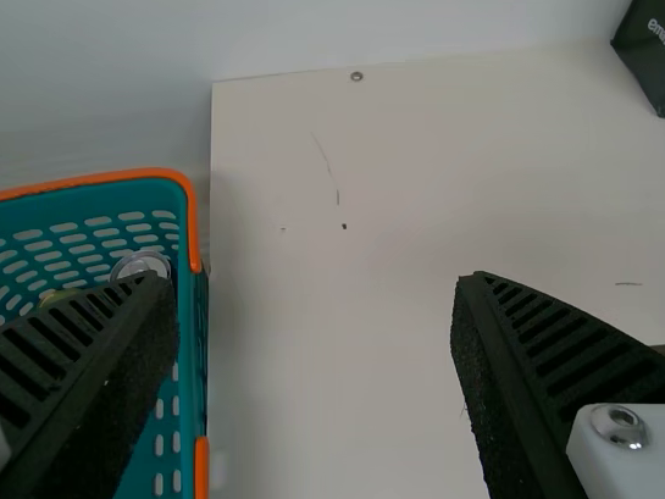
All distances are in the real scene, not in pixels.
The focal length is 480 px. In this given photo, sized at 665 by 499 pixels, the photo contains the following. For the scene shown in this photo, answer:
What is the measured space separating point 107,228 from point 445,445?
14.84 inches

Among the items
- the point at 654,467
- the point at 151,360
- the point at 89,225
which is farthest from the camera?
the point at 89,225

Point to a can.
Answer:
(142, 266)

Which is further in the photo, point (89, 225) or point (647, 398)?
point (89, 225)

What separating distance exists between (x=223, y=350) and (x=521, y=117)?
1.265 feet

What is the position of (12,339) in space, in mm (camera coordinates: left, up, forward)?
(59, -17, 89)

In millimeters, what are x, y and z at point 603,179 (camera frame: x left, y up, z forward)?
(-268, 69, 459)

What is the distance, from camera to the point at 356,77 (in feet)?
1.789

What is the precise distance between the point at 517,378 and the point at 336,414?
0.995ft

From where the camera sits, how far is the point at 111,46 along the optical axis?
0.503 metres

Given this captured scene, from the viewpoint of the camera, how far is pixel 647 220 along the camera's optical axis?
1.424 ft

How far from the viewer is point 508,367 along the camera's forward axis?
0.282ft

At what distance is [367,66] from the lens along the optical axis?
0.554 meters

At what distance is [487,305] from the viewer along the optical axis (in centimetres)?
10.3

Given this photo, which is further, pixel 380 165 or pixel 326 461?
pixel 380 165

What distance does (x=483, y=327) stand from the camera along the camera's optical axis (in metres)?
0.097

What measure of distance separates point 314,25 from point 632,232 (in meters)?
0.381

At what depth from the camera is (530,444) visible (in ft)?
0.233
